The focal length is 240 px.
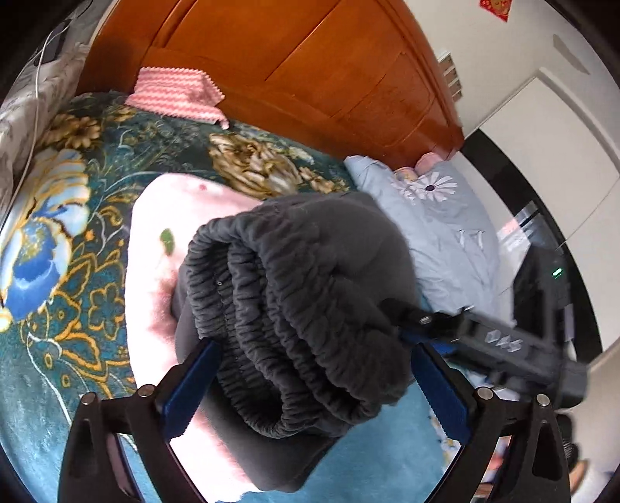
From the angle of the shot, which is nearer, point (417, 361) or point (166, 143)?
point (417, 361)

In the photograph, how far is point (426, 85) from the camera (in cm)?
68.2

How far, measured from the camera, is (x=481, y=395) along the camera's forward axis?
58 millimetres

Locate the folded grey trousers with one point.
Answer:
(302, 294)

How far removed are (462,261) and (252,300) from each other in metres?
0.82

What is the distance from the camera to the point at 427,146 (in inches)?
41.60

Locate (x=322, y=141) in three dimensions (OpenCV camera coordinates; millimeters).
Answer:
(30, -415, 694)

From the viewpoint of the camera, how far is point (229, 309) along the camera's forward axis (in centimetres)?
10.4

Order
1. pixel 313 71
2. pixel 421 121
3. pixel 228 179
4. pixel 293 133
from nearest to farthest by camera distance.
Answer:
pixel 228 179
pixel 313 71
pixel 293 133
pixel 421 121

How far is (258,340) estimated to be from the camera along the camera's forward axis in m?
0.10

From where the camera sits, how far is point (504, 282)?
1128mm

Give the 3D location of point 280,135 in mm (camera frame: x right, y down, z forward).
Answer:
(-92, -382, 597)

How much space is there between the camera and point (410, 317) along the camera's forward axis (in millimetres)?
140

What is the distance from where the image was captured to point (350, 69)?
50.1 centimetres

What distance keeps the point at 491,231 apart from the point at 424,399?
835 millimetres

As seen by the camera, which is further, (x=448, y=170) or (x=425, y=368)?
(x=448, y=170)

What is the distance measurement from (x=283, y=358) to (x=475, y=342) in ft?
0.32

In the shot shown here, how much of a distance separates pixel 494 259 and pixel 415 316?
90.9 centimetres
